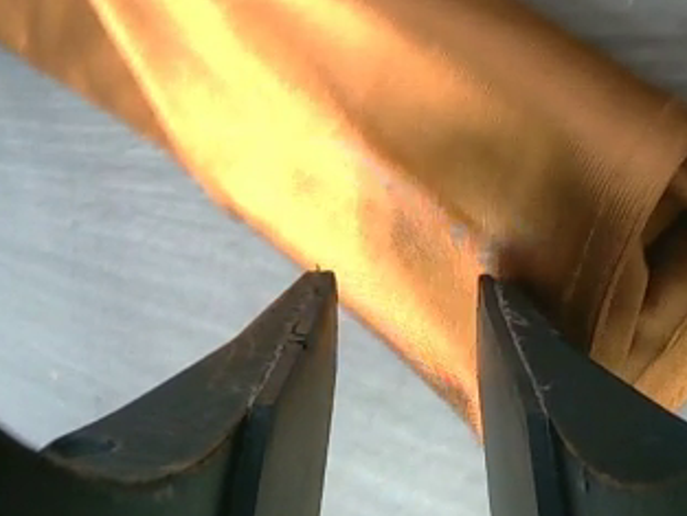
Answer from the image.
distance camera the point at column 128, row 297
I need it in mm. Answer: 290 millimetres.
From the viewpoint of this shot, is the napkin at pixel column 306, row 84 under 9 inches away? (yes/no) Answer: Yes
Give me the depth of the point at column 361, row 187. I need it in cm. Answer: Roughly 16.1 centimetres.
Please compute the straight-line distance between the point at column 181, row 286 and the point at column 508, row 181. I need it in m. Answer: They're about 0.148 metres apart.
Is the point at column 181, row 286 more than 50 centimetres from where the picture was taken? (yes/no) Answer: No
